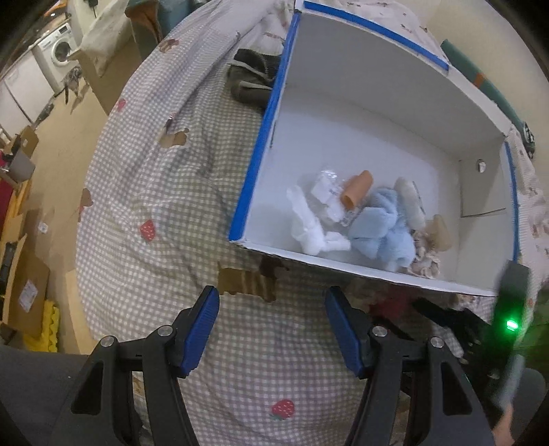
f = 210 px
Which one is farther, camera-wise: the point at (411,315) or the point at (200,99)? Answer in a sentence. The point at (200,99) is more distant.
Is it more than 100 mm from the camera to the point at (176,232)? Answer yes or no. Yes
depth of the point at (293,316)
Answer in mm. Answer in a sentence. It's about 191 mm away.
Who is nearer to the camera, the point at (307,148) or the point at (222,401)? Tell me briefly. The point at (222,401), I think.
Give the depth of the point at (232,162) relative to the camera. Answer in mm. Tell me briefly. Depth: 241 mm.
